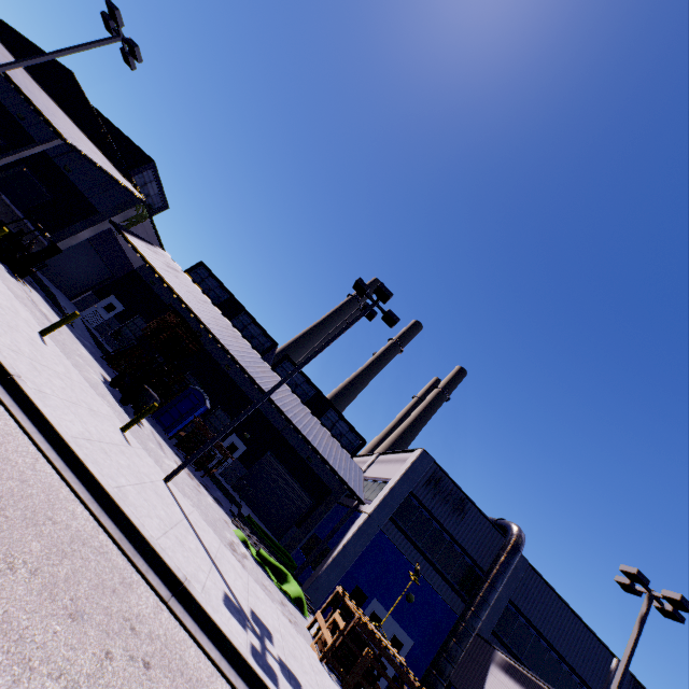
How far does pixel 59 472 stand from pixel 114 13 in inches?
750

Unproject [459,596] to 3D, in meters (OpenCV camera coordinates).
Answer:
(6.29, 13.85, 18.91)

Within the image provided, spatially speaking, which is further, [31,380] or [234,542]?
[234,542]

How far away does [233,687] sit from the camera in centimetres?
550

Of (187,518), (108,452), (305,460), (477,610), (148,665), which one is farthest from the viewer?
(305,460)

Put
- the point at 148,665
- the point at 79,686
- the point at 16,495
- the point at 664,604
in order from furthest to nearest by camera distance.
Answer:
the point at 664,604
the point at 16,495
the point at 148,665
the point at 79,686

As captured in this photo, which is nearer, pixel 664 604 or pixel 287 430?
pixel 664 604

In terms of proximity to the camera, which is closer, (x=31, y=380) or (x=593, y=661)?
(x=31, y=380)

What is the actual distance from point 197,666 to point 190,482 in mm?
10748

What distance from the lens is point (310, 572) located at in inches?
752

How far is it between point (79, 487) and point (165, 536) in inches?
80.4

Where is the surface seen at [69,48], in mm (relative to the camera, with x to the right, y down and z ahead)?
(-11652, -12519, 14594)

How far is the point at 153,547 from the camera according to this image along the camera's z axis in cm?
614

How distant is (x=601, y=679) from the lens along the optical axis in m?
19.3

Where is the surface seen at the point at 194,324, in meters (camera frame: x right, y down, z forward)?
(-11.95, -1.59, 27.42)

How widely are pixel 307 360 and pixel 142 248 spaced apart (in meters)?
17.6

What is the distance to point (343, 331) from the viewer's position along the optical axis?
13.5 metres

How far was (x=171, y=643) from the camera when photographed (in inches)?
197

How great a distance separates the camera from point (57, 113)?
20.7 meters

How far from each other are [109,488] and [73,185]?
24.6 metres

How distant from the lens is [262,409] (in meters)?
26.6

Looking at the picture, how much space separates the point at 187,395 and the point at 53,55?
16469mm

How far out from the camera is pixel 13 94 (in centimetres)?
2347
